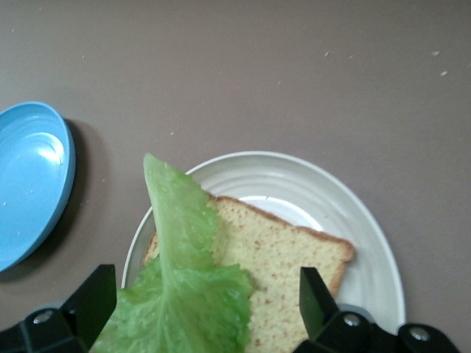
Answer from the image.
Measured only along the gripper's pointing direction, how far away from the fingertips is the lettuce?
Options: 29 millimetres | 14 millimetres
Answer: 29 millimetres
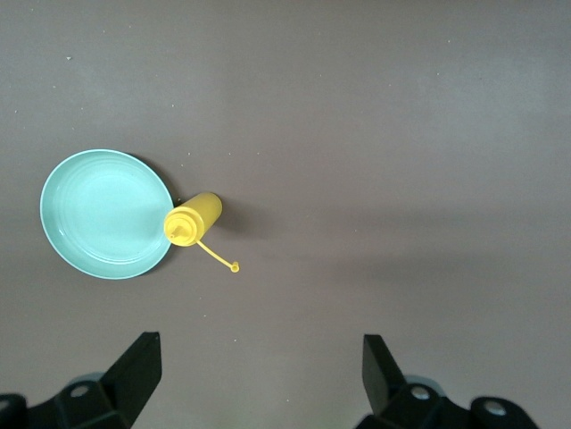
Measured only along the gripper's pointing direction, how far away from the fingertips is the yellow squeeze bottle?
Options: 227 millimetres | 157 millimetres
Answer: 227 millimetres
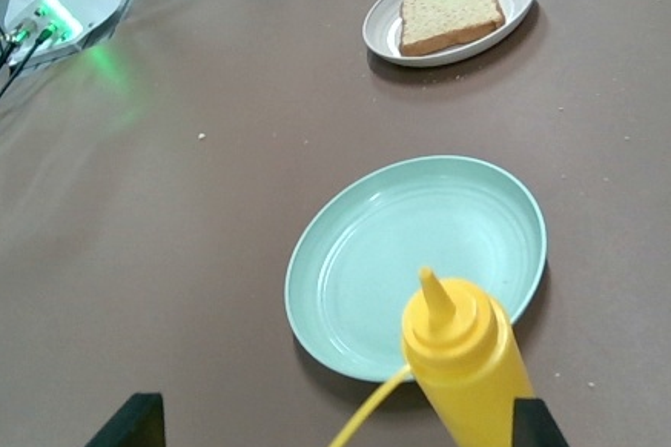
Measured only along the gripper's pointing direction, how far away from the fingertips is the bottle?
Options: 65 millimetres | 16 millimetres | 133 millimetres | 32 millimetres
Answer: 65 millimetres
